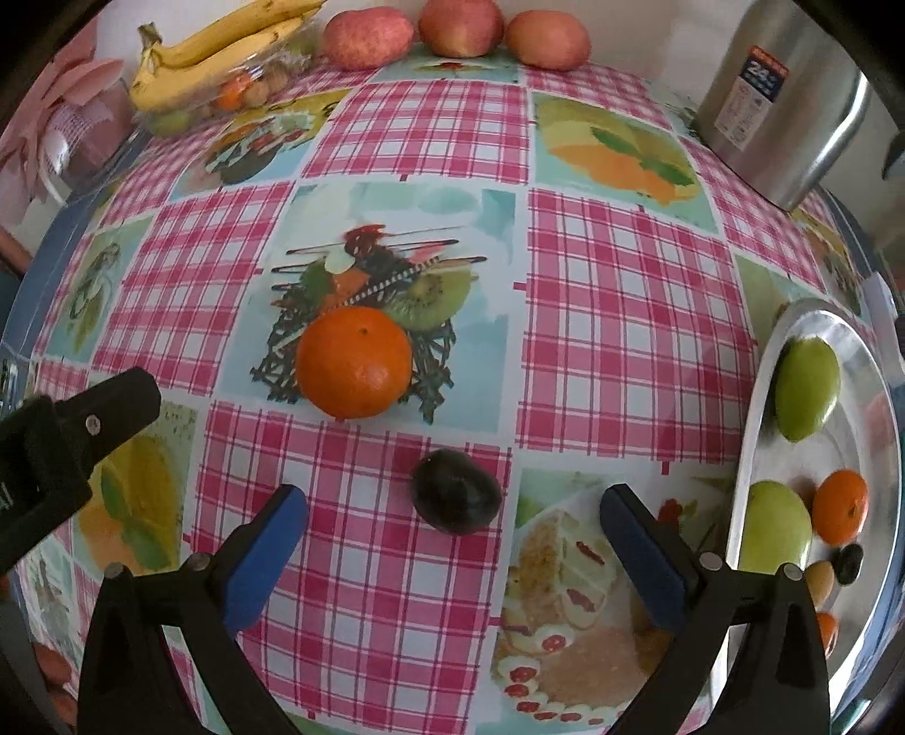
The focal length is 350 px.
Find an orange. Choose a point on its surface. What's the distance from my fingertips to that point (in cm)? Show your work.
Where the fingertips would meet: pixel (453, 484), depth ≈ 12.9 cm
Orange: pixel (353, 358), depth ≈ 9.5 cm
Ahead = object depth - fingertip depth = 9.5 - 12.9 = -3.4 cm
Right of the fingertips ≈ -2.8 cm
Down from the fingertips ≈ -4.5 cm
Straight-line distance = sqrt(ahead^2 + right^2 + down^2) = sqrt((-3.4)^2 + (-2.8)^2 + (-4.5)^2) = 6.3 cm
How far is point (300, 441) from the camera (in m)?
0.117
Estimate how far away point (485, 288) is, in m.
0.131
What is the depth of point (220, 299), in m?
0.134
